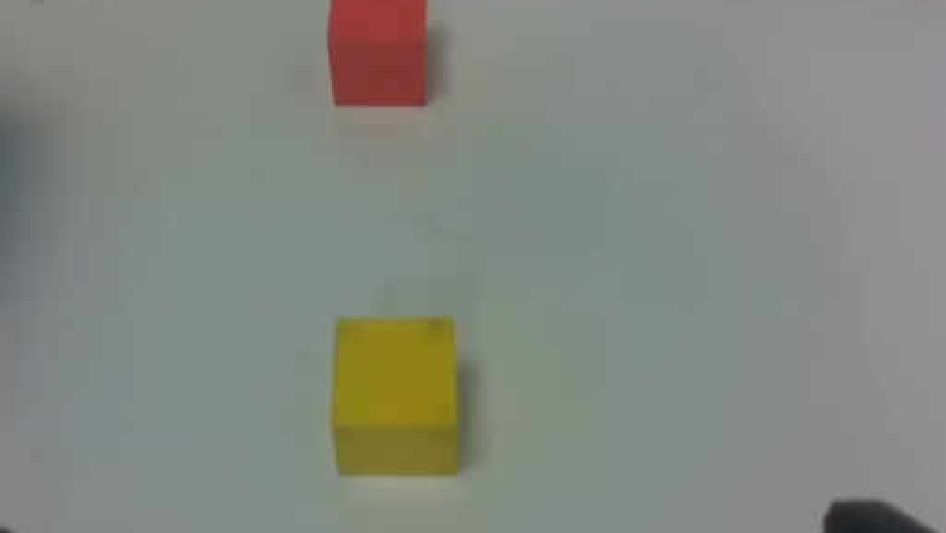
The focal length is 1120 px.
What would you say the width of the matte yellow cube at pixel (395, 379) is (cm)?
roughly 3.8 centimeters
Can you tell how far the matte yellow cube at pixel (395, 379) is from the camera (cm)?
roughly 35.6 centimeters
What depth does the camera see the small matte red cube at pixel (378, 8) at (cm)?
roughly 45.5 centimeters
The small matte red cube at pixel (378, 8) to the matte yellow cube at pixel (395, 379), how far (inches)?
roughly 6.8 inches
